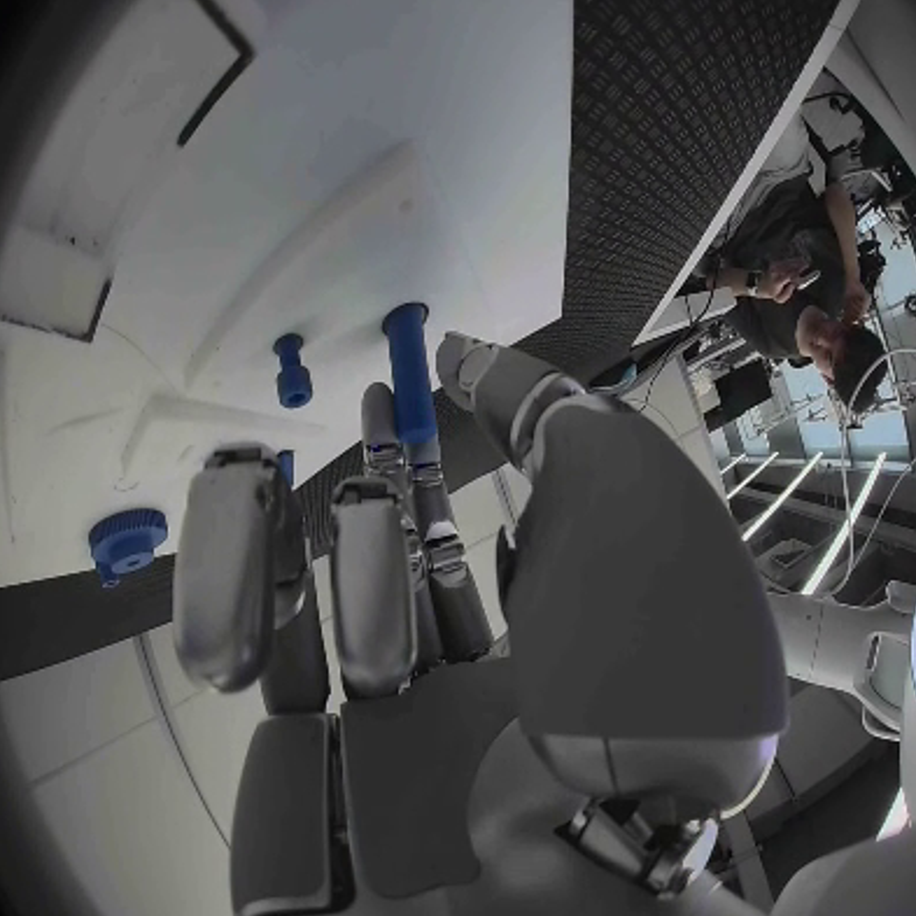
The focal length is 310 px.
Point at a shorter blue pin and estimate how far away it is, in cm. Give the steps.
Location: (294, 369)
Edge pixels: (290, 334), (295, 408)
Span in pixels = sqrt((295 - 290)^2 + (408 - 334)^2) = 74 px
Real span ≈ 2.4 cm
Depth = focal length * real span / span in pixels = 310 * 2.4 / 74 = 10.1 cm
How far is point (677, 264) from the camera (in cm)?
22.2
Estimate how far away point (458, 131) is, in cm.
6.8
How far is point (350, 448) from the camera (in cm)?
24.4
